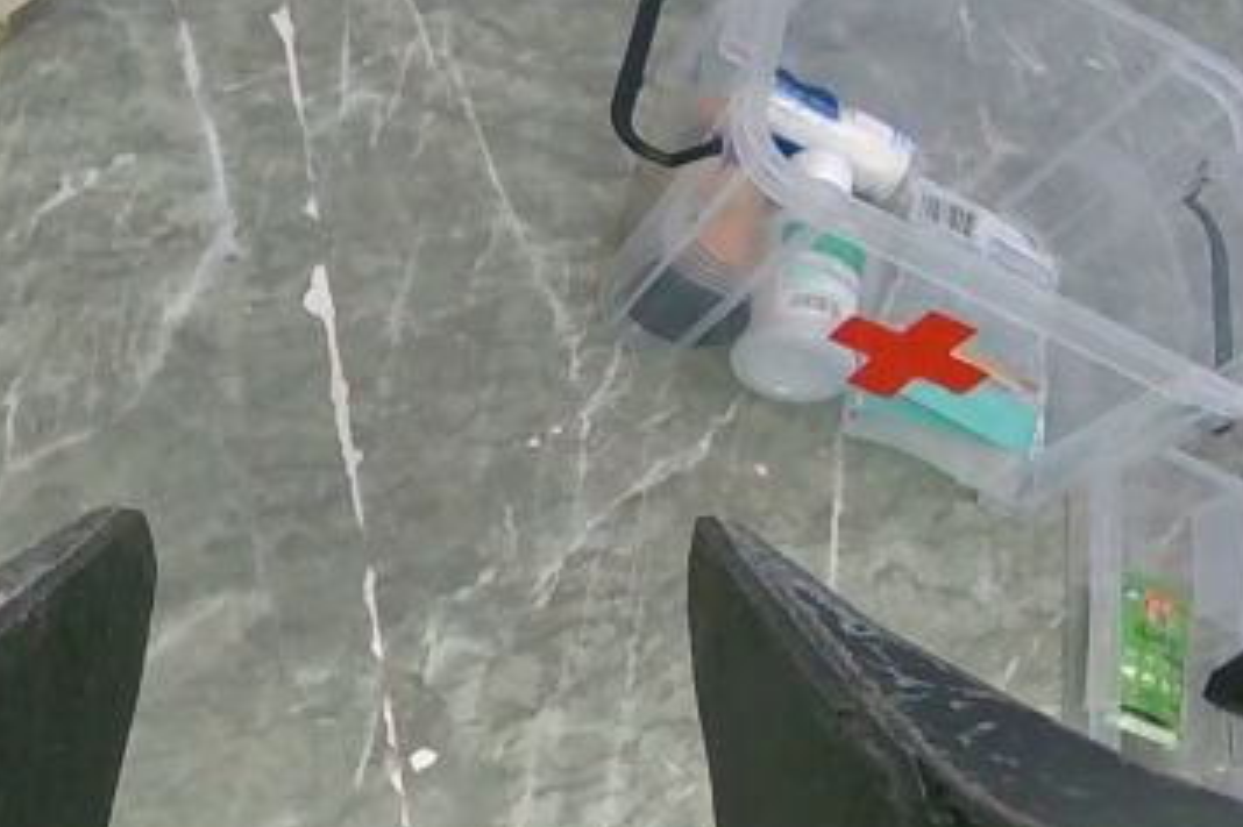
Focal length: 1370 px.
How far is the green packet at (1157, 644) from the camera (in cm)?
57.9
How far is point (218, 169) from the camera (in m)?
0.493
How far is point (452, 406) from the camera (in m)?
0.485
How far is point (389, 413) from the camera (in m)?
0.475
